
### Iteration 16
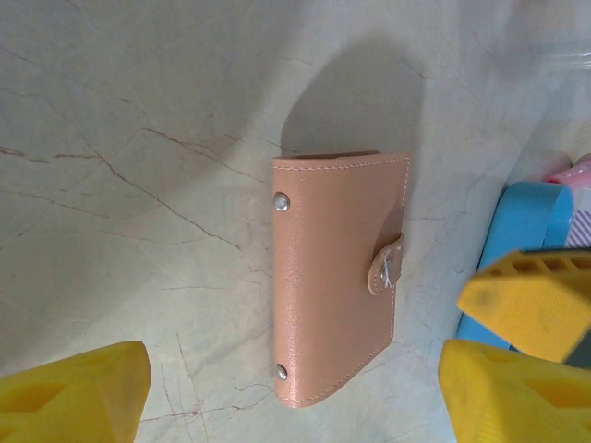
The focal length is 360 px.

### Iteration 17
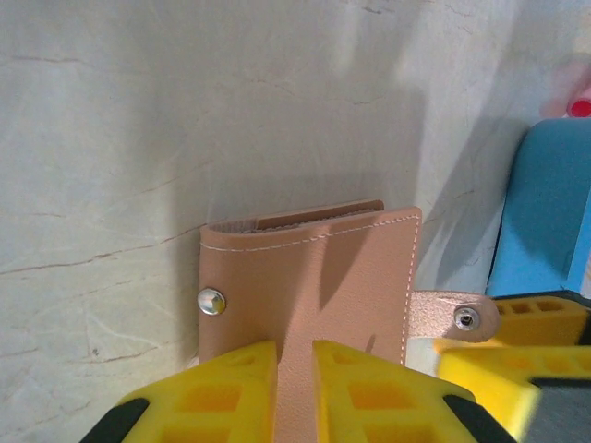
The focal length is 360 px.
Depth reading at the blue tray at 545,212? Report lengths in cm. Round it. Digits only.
22
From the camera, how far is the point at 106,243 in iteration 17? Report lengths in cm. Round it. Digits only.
7
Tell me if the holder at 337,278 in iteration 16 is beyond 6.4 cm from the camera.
Yep
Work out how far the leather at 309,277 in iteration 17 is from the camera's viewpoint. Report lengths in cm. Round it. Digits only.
9
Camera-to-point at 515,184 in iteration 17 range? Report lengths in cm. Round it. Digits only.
24
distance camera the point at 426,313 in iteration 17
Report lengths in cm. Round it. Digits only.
14
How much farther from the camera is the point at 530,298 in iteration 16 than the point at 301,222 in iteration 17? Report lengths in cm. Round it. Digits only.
5
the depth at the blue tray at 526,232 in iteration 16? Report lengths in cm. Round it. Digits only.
30
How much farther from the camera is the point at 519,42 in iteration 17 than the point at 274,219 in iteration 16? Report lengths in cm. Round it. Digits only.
7
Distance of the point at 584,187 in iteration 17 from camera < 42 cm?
Yep
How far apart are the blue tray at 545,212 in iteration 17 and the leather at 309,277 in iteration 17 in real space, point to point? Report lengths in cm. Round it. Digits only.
21
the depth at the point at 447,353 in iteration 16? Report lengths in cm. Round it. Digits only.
9
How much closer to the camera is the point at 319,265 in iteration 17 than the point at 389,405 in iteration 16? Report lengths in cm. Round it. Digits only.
17
